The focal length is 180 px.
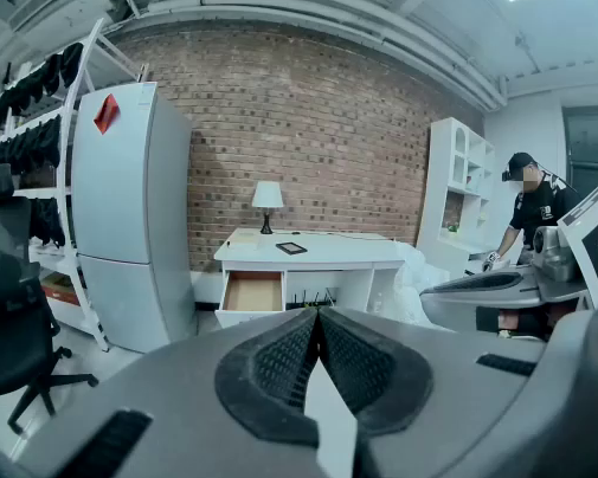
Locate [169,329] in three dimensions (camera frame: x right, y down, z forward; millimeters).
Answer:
(-798, 567, 936)

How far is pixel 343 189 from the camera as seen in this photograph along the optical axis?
1.449m

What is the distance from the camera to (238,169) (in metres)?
1.253

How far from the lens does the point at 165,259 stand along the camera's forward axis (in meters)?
0.934

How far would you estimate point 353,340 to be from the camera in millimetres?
74

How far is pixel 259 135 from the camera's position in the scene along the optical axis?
47.56 inches

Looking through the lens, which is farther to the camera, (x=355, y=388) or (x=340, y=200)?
(x=340, y=200)

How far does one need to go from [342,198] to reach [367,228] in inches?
15.45

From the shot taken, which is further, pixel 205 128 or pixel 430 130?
pixel 430 130

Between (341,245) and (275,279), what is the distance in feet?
1.541

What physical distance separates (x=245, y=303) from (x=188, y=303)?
2.395ft

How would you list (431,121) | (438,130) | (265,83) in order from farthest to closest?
(431,121), (438,130), (265,83)

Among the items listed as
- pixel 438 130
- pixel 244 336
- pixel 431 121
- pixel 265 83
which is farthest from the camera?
pixel 431 121

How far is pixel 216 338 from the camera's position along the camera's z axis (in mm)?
72

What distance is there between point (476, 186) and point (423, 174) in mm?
695

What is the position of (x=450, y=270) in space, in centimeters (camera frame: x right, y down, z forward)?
(132.1, 30.3, 126.6)

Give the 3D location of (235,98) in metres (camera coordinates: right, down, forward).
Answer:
(-0.501, -1.041, 1.086)

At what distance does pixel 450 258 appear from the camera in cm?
127.4

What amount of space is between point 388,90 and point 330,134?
80.9cm

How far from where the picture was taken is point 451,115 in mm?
1430

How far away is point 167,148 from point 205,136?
420mm

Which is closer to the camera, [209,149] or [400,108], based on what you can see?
[209,149]

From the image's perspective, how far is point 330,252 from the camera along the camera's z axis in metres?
1.001
